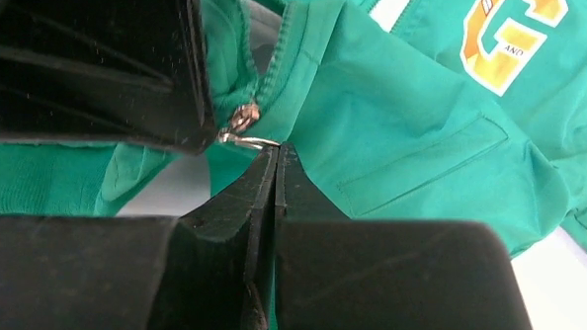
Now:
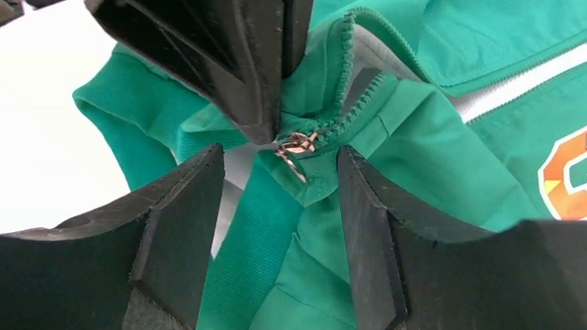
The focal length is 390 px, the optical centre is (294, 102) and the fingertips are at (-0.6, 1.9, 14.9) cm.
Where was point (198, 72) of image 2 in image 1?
[106, 120]
